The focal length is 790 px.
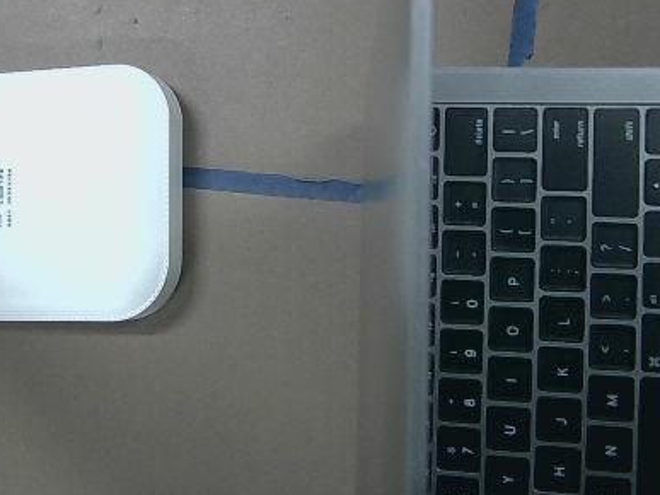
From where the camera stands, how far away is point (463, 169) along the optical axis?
0.333 metres

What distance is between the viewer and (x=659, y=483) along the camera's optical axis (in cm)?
31.4

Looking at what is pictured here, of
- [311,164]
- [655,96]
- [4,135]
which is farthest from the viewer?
[4,135]

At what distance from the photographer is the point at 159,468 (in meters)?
0.376

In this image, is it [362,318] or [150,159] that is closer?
[362,318]

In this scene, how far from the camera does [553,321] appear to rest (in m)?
0.323

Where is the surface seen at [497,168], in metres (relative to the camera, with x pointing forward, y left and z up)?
(0.330, -0.070, 0.033)

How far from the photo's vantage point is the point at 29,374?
395 millimetres

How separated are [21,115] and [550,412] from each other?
0.280 meters

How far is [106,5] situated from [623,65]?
0.811 ft

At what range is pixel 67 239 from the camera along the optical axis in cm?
37.7

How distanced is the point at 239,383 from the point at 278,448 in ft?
0.111

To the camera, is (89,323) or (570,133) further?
(89,323)

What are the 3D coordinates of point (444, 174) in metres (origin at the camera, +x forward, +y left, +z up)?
(0.334, -0.048, 0.031)

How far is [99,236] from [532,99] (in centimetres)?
20.6

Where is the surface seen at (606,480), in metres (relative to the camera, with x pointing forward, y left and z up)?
(0.318, -0.109, -0.092)

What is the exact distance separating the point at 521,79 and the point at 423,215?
203 mm

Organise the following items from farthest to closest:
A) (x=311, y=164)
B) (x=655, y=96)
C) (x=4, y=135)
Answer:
(x=4, y=135) → (x=311, y=164) → (x=655, y=96)

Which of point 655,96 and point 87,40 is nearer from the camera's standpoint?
point 655,96

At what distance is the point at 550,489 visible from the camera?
0.322m

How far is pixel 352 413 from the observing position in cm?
35.4

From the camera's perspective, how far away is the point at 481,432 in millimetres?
329

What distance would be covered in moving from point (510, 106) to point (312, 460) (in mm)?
176
